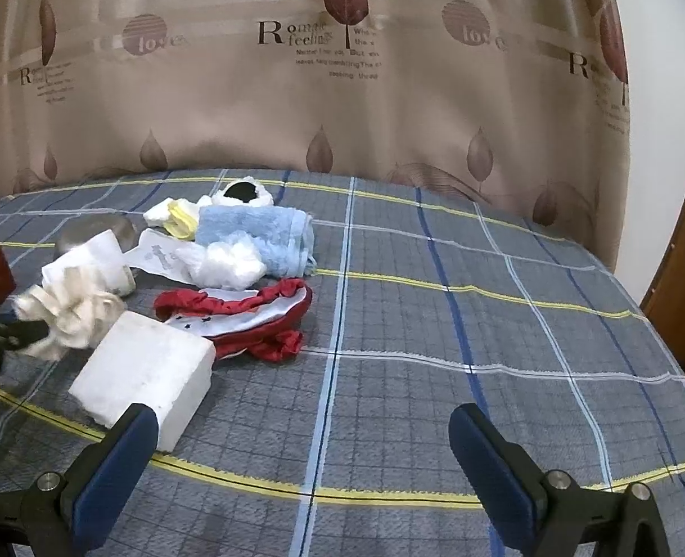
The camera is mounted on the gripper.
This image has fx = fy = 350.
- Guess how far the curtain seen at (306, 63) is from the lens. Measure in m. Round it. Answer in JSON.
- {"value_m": 0.45}
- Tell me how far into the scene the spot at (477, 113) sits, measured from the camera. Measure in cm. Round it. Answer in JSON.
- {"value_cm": 49}
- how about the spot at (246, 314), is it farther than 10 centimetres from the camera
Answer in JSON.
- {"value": true}
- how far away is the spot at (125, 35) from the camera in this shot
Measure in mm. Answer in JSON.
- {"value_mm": 383}
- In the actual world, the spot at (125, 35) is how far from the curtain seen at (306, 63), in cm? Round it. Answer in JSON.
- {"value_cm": 31}
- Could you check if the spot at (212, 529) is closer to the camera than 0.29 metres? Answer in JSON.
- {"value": true}
